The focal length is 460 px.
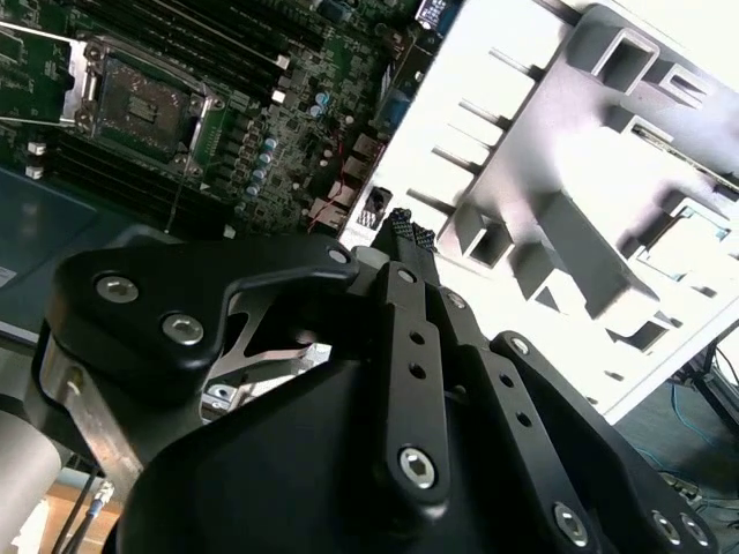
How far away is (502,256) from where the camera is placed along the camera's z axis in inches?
13.82

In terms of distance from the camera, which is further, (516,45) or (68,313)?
(516,45)

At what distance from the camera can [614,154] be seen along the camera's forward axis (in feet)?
1.131

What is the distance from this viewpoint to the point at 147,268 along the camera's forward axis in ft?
0.266

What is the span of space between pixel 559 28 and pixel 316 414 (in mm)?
331

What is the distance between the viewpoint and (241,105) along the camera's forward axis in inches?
12.66

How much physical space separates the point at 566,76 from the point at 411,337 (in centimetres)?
29.9

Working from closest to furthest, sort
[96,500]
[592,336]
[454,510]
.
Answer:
[454,510] → [592,336] → [96,500]

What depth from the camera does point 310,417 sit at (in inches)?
2.82

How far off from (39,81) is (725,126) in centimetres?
49.2

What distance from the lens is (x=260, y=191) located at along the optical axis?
0.355m

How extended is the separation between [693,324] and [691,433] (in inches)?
65.48

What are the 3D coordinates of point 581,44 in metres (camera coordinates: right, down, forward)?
(0.142, -0.154, 0.302)

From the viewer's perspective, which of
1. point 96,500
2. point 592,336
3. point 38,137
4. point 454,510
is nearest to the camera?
point 454,510

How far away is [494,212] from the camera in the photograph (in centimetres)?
37.5

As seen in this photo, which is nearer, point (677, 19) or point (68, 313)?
point (68, 313)

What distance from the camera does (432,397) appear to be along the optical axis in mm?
79

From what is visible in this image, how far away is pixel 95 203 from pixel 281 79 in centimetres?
18.9

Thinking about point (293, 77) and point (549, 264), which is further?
point (549, 264)

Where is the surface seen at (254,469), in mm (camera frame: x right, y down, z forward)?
(-15, 25, 60)

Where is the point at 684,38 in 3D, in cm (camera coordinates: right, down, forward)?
(21.1, -15.8, 30.2)

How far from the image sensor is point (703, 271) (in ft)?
1.320

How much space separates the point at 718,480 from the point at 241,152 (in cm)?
235.0
